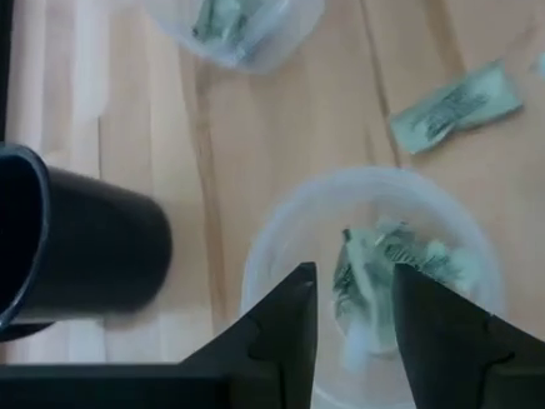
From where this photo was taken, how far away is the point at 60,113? ~37.8 centimetres
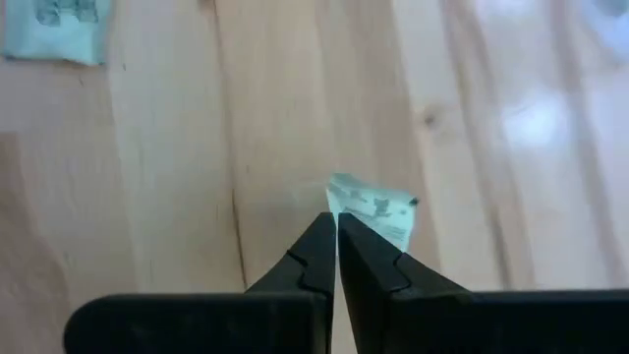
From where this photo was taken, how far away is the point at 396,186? ~15.6 centimetres
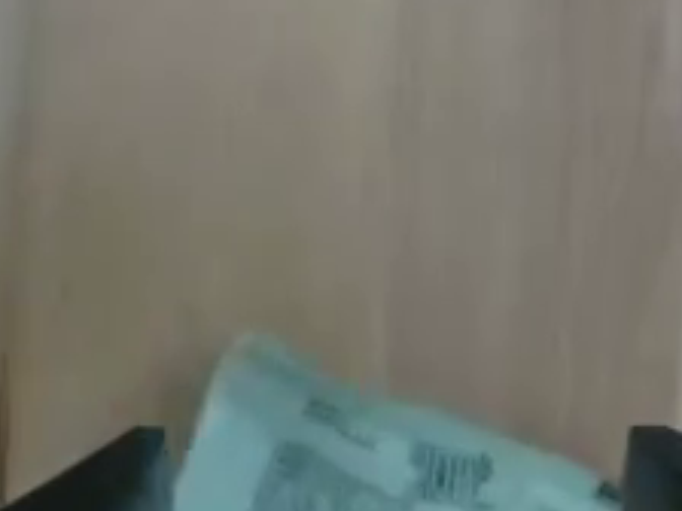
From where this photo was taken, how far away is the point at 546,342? ~13.8 centimetres
